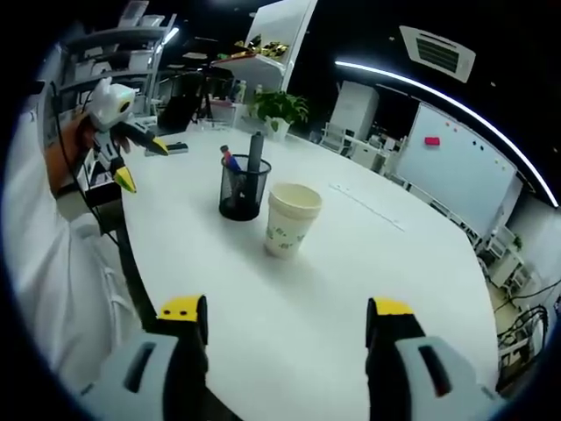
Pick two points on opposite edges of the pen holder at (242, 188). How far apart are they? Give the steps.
Real size: about 7.2 cm
Edge pixels: (222, 182), (262, 193)
Apparent size = sqrt((262 - 222)^2 + (193 - 182)^2) = 41 px
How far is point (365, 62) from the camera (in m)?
2.820
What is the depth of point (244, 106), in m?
1.063
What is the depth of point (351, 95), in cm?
453.6
